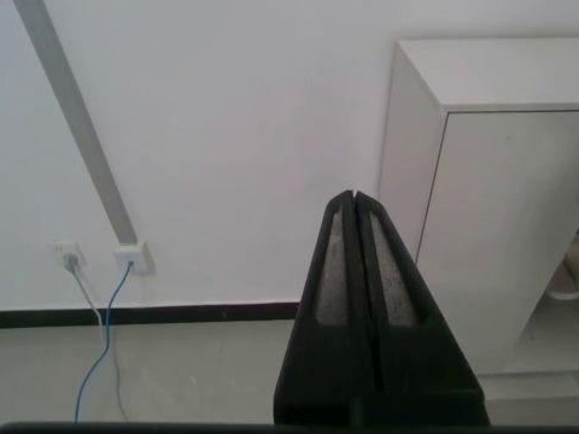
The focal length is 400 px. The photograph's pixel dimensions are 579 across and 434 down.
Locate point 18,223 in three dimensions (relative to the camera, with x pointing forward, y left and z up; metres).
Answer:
(0.890, 0.573, -0.015)

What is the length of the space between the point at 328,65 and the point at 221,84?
0.598 feet

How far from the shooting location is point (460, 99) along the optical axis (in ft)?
1.357

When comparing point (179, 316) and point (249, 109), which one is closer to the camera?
point (249, 109)

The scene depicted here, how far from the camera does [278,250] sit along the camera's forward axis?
932mm

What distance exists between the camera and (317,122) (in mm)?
721

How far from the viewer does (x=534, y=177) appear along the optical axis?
466 millimetres

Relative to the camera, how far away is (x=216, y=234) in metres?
0.901

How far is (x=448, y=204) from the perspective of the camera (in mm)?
486

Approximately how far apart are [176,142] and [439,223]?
0.493m

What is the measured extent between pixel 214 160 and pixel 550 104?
0.562 metres

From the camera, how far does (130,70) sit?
67.1 centimetres

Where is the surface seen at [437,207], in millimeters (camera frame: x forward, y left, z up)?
(489, -186, 11)

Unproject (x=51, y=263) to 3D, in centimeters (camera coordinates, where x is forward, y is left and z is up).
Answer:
(96.6, 55.1, -10.8)

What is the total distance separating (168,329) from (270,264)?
1.157ft

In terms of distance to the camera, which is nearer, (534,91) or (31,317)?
(534,91)

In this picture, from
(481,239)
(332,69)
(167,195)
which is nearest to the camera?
(481,239)

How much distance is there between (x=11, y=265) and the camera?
97.4cm

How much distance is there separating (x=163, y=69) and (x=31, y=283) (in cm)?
67.8

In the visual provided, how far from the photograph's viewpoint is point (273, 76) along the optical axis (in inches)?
26.38

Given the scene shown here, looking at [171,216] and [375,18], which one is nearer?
[375,18]

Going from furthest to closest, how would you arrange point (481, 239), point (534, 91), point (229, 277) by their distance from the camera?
point (229, 277), point (481, 239), point (534, 91)

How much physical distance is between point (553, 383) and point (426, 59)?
834 millimetres
